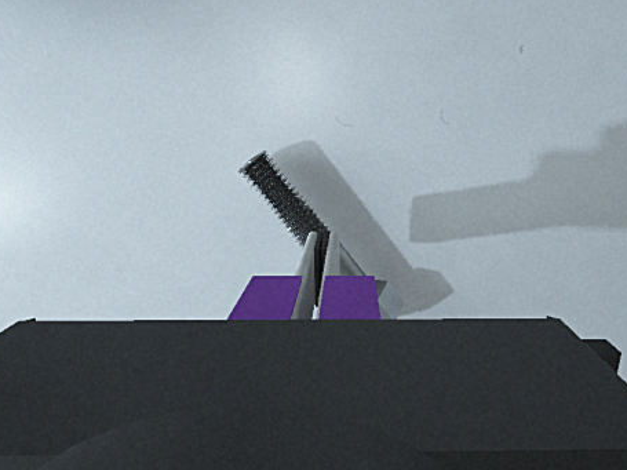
What is the direct line distance between point [193, 59] and the bolt at [307, 222]? -> 87 millimetres
What's the z-distance of the bolt at [307, 222] from the camera? -> 175 millimetres
How far apart, point to point, are point [47, 196] and point [244, 90]? -> 108 millimetres
